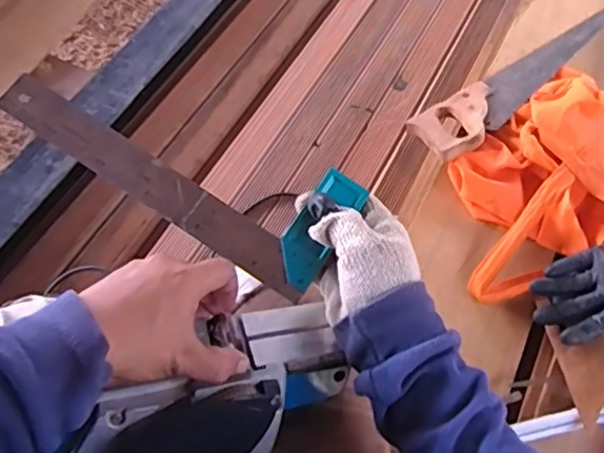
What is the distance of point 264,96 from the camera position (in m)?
1.24

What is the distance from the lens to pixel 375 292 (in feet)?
1.46

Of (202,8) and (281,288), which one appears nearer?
(281,288)

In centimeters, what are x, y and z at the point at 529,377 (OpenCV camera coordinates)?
(26.7, 17.7, 69.0)

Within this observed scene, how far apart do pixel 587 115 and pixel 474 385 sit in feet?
1.59

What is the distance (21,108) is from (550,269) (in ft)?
1.91

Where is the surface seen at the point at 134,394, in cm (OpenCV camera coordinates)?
(-11.7, 11.8, 46.1)

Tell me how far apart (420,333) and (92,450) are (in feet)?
0.79

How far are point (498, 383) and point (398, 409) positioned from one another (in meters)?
0.29

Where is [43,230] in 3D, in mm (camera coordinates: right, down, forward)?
(-461, 3, 1157)

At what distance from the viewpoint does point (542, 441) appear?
25.56 inches

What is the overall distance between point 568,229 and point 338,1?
33.79 inches

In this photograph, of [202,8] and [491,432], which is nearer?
[491,432]

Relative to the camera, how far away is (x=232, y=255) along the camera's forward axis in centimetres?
49.2

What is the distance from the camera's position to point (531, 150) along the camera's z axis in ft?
2.48

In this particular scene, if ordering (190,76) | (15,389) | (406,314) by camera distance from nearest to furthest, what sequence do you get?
(15,389) → (406,314) → (190,76)

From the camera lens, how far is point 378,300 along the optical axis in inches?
17.42

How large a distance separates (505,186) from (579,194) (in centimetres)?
10.0

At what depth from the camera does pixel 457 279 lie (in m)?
0.74

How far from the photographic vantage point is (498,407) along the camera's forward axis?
433mm

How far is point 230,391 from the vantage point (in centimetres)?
45.5

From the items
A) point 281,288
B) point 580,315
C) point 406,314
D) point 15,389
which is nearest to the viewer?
point 15,389

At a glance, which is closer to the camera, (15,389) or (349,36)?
(15,389)
